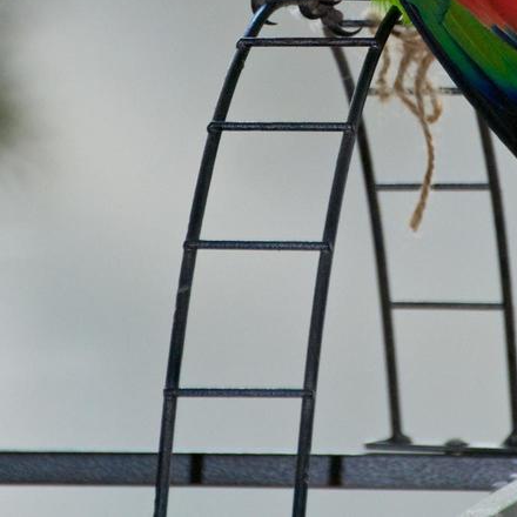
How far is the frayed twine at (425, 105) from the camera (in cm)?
248.5
